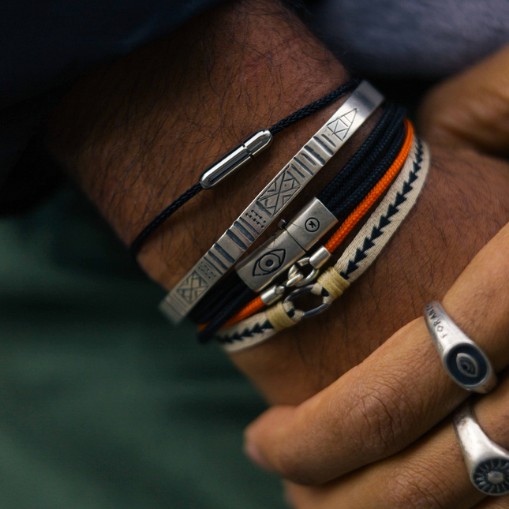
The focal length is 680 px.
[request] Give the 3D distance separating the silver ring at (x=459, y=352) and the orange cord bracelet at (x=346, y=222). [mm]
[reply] ~33 mm
